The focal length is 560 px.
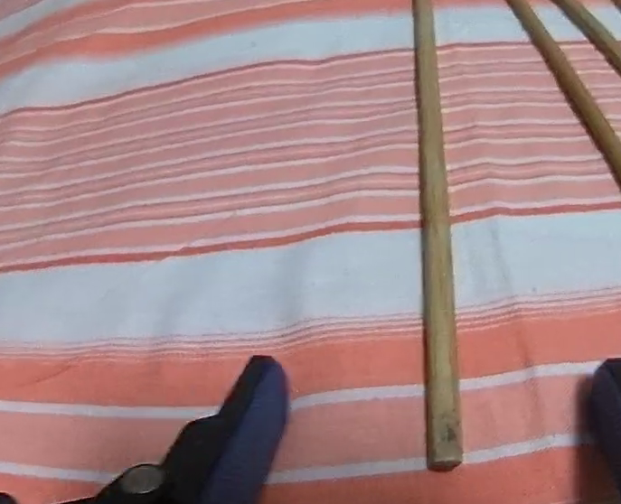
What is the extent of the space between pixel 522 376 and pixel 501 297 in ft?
0.070

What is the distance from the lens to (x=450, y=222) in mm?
146

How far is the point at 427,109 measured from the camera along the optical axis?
173 mm

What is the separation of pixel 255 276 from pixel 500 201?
70 mm

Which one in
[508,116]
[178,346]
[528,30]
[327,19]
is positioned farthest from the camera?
[327,19]

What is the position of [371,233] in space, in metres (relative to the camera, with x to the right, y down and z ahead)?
(0.016, -0.005, 0.149)

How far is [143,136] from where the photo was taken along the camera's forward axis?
0.191 metres

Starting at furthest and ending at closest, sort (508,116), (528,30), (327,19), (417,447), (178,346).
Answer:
(327,19) → (528,30) → (508,116) → (178,346) → (417,447)

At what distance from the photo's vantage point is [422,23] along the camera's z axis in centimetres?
20.2

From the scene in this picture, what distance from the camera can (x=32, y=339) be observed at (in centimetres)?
14.8

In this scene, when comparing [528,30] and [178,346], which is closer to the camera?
[178,346]

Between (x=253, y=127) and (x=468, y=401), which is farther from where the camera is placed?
(x=253, y=127)

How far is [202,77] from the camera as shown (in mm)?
205

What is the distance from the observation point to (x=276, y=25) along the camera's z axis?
21.7 centimetres

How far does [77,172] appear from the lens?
18.7 centimetres

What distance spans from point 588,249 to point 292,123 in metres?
0.101

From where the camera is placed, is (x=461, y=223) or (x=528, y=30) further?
(x=528, y=30)

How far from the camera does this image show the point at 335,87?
18.7cm

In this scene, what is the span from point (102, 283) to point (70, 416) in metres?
0.041

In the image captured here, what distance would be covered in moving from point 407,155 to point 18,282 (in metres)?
0.129

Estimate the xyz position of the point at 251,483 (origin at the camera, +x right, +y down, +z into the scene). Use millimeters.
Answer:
(-12, 42, 96)

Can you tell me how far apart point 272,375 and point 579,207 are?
0.309ft

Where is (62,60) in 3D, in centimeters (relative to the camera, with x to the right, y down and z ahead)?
(-12.0, -8.5, 23.3)
